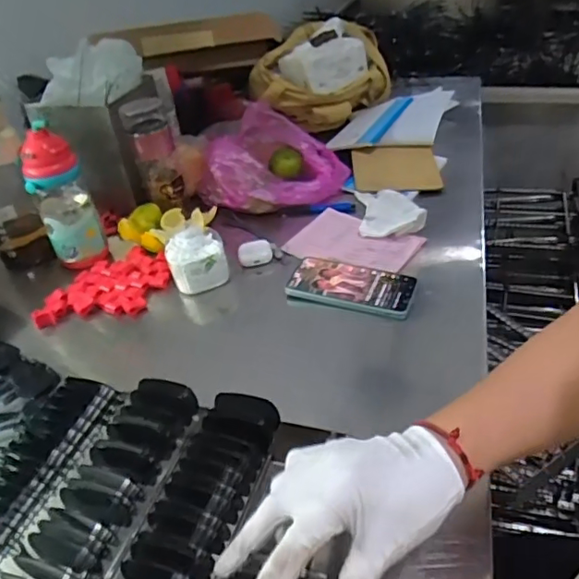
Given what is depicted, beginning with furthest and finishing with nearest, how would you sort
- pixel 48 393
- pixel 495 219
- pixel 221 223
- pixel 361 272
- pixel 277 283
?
pixel 495 219 > pixel 221 223 > pixel 277 283 > pixel 361 272 > pixel 48 393

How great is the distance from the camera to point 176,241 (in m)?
0.765

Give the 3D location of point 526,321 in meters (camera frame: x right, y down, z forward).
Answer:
(0.531, 0.072, 1.246)

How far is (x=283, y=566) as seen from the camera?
336mm

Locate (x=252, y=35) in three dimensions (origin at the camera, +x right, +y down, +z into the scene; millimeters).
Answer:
(-74, -505, 1092)

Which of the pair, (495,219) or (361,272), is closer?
(361,272)

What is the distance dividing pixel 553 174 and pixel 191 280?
110.4 centimetres

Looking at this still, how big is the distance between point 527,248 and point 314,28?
0.705 m

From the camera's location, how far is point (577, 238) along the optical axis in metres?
1.280

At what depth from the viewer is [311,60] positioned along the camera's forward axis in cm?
105.4

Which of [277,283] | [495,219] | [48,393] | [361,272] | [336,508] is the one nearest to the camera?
[336,508]

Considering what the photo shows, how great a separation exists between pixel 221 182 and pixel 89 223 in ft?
0.671

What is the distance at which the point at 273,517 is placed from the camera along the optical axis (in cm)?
37.4

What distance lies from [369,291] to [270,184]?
267mm

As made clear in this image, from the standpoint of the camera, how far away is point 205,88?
1.085 meters

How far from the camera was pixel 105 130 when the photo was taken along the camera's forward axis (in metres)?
0.865

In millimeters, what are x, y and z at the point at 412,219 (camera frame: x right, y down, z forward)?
(171, -98, 772)

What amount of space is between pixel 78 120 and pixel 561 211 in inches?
42.77

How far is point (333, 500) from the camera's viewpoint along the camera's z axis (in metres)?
0.359

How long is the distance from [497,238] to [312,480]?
3.623ft

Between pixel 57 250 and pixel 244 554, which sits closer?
pixel 244 554

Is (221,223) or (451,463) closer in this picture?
(451,463)

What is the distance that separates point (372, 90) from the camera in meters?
1.140
